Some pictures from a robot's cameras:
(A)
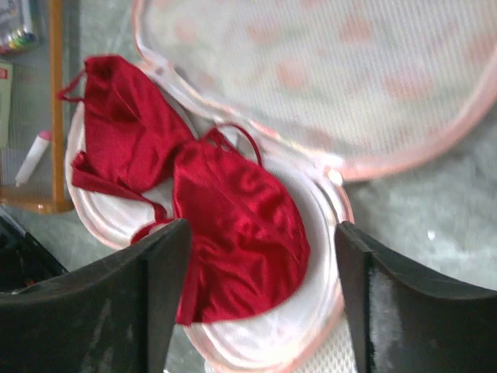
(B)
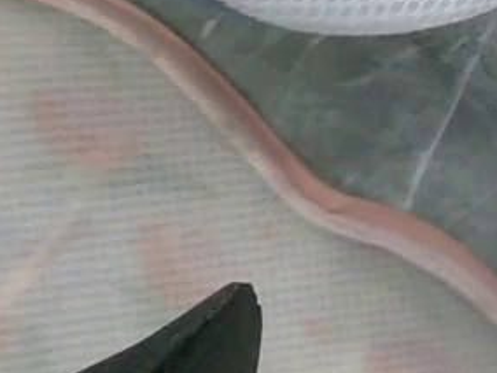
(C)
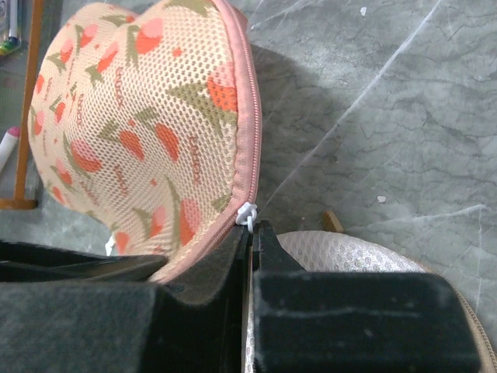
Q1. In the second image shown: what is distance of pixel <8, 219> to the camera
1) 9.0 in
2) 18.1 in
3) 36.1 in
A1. 1)

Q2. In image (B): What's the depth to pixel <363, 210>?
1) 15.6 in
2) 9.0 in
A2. 2)

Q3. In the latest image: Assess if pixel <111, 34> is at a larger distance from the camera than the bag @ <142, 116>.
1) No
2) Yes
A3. 2)

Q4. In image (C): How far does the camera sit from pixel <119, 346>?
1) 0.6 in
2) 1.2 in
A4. 2)

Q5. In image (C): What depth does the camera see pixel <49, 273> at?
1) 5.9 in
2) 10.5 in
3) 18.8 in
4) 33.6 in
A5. 1)

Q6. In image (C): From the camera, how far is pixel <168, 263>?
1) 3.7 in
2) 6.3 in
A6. 2)

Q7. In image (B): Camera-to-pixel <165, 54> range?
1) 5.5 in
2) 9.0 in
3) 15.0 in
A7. 2)

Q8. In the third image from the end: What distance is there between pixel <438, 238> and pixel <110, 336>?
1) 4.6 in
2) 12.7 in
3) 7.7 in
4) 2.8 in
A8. 3)

